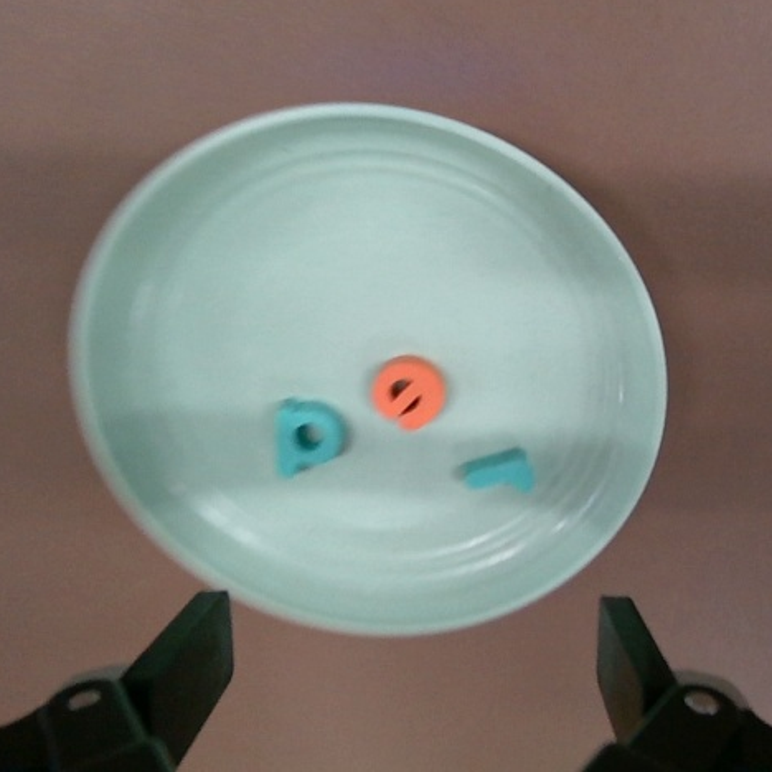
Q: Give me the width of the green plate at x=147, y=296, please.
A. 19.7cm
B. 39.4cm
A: A. 19.7cm
